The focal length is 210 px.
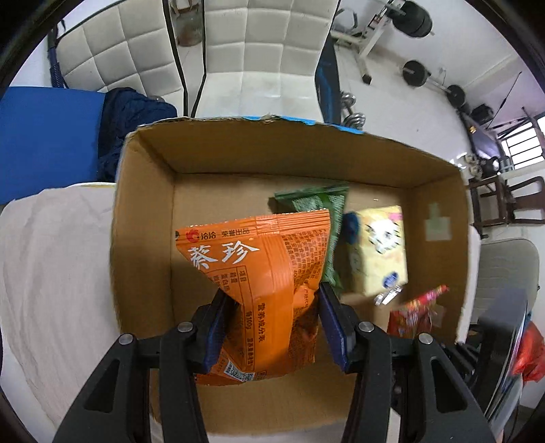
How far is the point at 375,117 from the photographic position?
1123mm

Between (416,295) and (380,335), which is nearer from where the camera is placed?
(380,335)

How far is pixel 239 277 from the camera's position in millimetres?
88

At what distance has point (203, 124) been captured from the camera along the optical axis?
127 millimetres

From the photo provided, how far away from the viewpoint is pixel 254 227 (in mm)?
93

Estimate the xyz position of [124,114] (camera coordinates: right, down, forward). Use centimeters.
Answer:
(-43.0, -33.6, 41.9)

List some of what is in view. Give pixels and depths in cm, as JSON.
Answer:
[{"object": "yellow pack", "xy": [382, 252], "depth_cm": 19.8}, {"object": "green packet", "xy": [317, 201], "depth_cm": 20.2}]

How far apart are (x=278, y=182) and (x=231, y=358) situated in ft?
0.614

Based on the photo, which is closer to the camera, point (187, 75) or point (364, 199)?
point (364, 199)

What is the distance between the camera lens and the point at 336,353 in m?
0.075

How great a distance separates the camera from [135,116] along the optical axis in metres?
0.440

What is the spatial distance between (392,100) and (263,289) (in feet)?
5.757

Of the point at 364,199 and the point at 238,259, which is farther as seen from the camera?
the point at 364,199

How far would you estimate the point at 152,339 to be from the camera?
6.9cm

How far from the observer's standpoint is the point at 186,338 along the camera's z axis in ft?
0.223

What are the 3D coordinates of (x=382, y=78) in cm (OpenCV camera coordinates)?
(88.0, -124.0, 119.7)

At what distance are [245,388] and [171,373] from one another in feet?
0.602

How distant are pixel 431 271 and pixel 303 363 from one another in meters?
0.220
